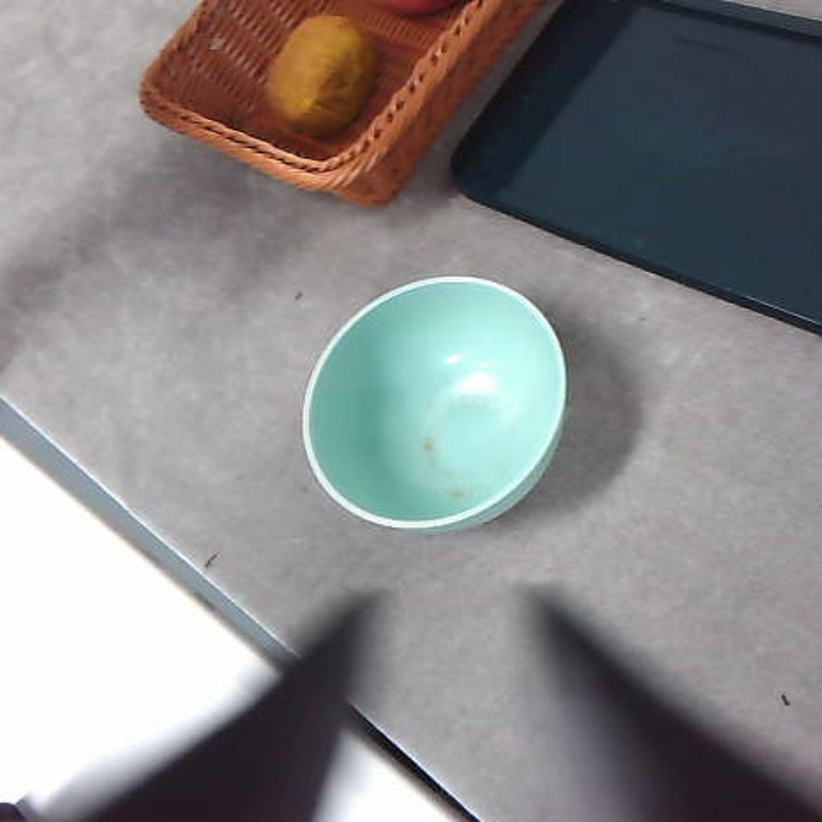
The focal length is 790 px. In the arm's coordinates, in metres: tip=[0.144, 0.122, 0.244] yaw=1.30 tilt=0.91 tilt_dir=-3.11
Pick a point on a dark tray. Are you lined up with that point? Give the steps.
Dark tray: at (792, 166)
Going straight down, the gripper lands at: (648, 750)
Gap right in the image ≈ 0.098 m
Gap up in the image ≈ 0.262 m
Image right, in the arm's axes = (cos(yaw), sin(yaw)) = (cos(1.30), sin(1.30)) = (0.267, 0.964)
Image up, in the arm's axes = (-sin(yaw), cos(yaw)) = (-0.964, 0.267)
Move = gap right * image right + gap up * image up = 0.098 * (0.267, 0.964) + 0.262 * (-0.964, 0.267) = (-0.226, 0.164) m
New position = tip + move = (0.144, 0.122) + (-0.226, 0.164) = (-0.082, 0.286) m
Distance to move = sqrt((-0.226)^2 + 0.164^2) = 0.279 m
Lined up (within 0.02 m)? 0.279 >= 0.02, so no
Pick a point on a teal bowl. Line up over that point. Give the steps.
Teal bowl: at (436, 396)
Going straight down, the gripper lands at: (648, 750)
Gap right in the image ≈ -0.086 m
Gap up in the image ≈ 0.167 m
Image right, in the arm's axes = (cos(yaw), sin(yaw)) = (cos(1.30), sin(1.30)) = (0.267, 0.964)
Image up, in the arm's axes = (-sin(yaw), cos(yaw)) = (-0.964, 0.267)
Move = gap right * image right + gap up * image up = -0.086 * (0.267, 0.964) + 0.167 * (-0.964, 0.267) = (-0.184, -0.038) m
New position = tip + move = (0.144, 0.122) + (-0.184, -0.038) = (-0.040, 0.084) m
Distance to move = sqrt((-0.184)^2 + (-0.038)^2) = 0.188 m
Lined up already (within 0.02 m)? 0.188 >= 0.02, so no
